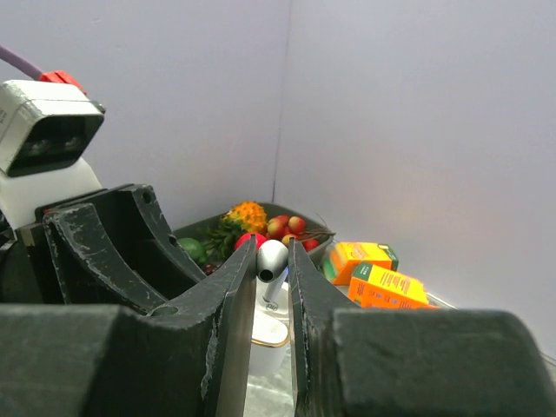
(1) If you stretched a string from the spot at pixel (17,123) straight to the spot at pixel (126,261), how long would it be?
Solution: Roughly 0.095 m.
(2) camera to the spot at pixel (433,358) distance pls
Solution: Roughly 0.031 m.
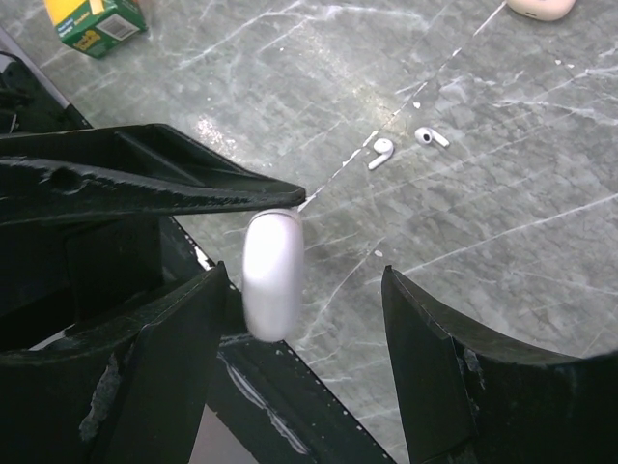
(3) If you stretched a string from the spot at pixel (503,180) straight to the spot at pixel (569,91), how long would it be?
Solution: Roughly 0.091 m.
(4) camera to the spot at pixel (313,37) distance pls
Solution: Roughly 0.364 m.
